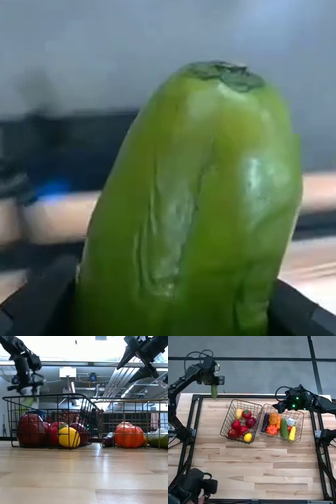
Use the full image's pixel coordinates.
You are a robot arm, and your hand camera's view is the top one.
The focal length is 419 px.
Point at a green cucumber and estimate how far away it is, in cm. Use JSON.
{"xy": [191, 246], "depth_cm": 7.1}
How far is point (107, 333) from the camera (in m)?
0.077
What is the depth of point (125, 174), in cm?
7.6
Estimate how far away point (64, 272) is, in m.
0.093
